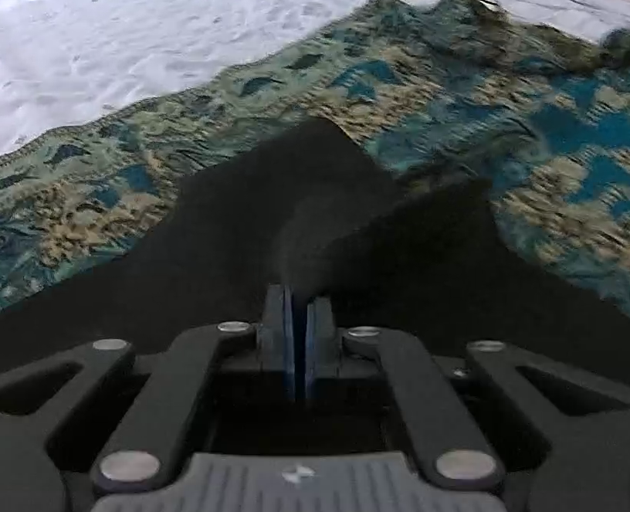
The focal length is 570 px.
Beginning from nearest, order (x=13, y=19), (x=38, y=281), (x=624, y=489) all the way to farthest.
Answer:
(x=624, y=489)
(x=38, y=281)
(x=13, y=19)

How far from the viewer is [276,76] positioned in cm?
44.0

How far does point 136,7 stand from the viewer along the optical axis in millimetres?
669

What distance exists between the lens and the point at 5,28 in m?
0.71

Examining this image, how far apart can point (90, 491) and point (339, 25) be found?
1.618 ft

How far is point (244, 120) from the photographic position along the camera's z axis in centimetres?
39.5

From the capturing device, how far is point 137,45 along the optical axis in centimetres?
55.0

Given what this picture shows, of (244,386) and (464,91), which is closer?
(244,386)

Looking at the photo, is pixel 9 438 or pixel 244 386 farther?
pixel 244 386

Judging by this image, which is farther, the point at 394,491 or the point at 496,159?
the point at 496,159

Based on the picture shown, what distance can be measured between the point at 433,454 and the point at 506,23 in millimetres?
444

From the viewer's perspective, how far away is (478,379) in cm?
8.4

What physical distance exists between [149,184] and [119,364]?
11.07 inches

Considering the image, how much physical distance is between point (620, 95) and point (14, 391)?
0.39 metres

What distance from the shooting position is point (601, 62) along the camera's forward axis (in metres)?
0.37

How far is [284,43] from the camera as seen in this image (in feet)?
1.63

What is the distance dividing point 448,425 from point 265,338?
44mm

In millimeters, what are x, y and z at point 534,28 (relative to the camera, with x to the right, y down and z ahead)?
(169, -167, 390)

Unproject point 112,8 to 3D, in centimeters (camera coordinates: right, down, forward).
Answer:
(-27.3, -32.2, 68.3)

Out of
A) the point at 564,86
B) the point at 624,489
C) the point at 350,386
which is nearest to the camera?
the point at 624,489

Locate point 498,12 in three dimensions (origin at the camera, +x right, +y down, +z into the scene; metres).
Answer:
(0.160, -0.204, 0.445)

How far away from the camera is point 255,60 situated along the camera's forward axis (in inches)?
18.40

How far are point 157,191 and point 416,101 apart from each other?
0.18 meters
